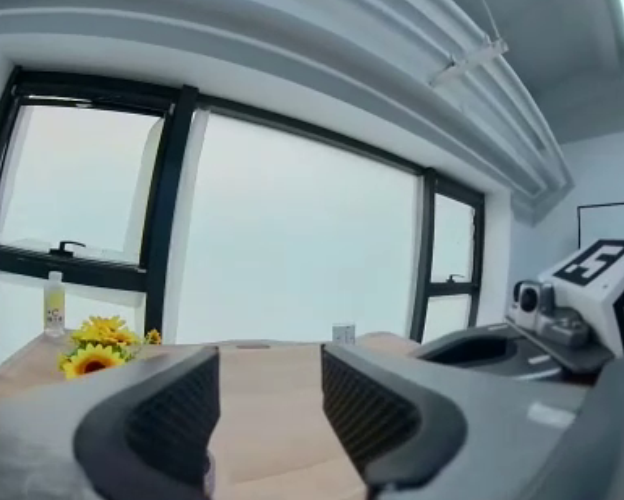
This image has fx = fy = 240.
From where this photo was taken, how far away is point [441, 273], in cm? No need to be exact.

180 cm

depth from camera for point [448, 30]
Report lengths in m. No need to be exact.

0.69 m

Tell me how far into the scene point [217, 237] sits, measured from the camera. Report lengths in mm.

1063 mm

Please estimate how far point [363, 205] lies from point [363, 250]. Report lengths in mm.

267 mm

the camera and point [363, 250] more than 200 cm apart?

no

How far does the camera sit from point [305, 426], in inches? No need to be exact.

18 in

